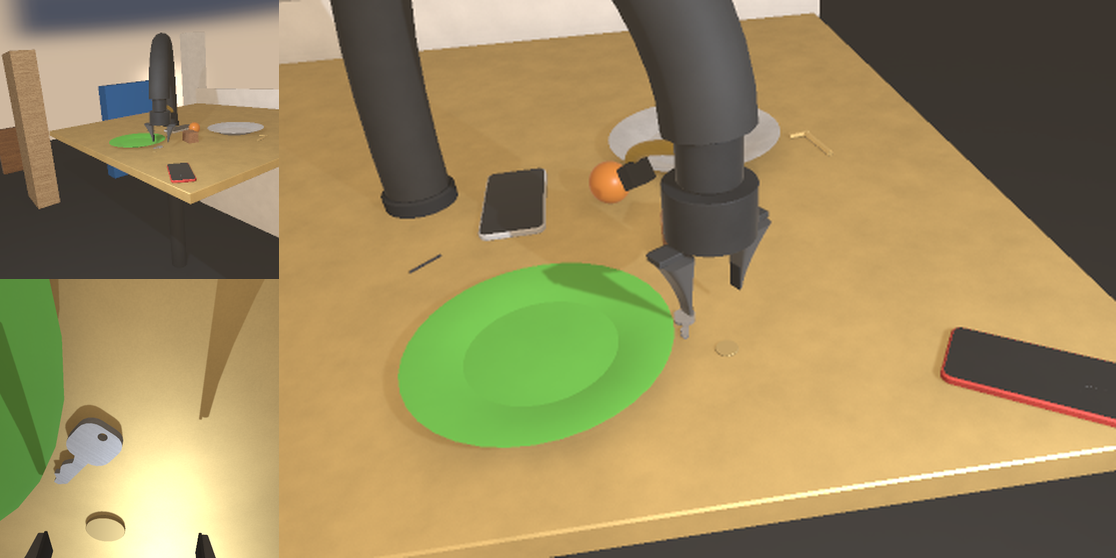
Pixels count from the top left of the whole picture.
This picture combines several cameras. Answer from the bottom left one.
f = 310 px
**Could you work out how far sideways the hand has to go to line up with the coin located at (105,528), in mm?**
Roughly 13 millimeters to the left.

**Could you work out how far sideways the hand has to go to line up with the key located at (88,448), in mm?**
Roughly 15 millimeters to the left.

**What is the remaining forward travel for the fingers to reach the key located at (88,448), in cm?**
Roughly 2.6 centimeters ahead of the tips.

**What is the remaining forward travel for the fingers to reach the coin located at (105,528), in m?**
That'd be 0.028 meters.

